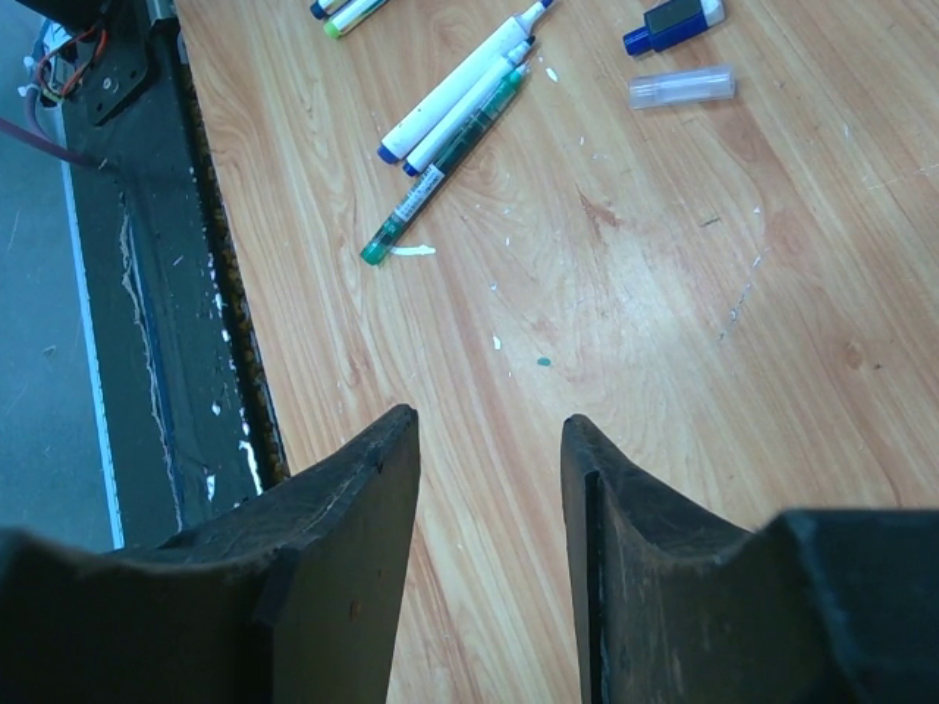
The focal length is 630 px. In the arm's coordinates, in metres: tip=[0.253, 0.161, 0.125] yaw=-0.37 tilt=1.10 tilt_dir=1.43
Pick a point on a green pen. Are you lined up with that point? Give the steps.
Green pen: pixel (465, 140)
Going straight down, the gripper lands at: (619, 437)
Gap right in the picture ≈ -0.069 m
Gap up in the picture ≈ 0.141 m
Picture right, in the arm's axes = (cos(yaw), sin(yaw)) = (cos(-0.37), sin(-0.37)) = (0.932, -0.362)
Picture up, in the arm's axes = (-sin(yaw), cos(yaw)) = (0.362, 0.932)
Move = gap right * picture right + gap up * picture up = -0.069 * (0.932, -0.362) + 0.141 * (0.362, 0.932) = (-0.013, 0.156) m
Target = tip + move = (0.253, 0.161) + (-0.013, 0.156) = (0.240, 0.317) m
Length of the move = sqrt((-0.013)^2 + 0.156^2) = 0.157 m
Lined up (within 0.02 m)? 0.157 >= 0.02, so no
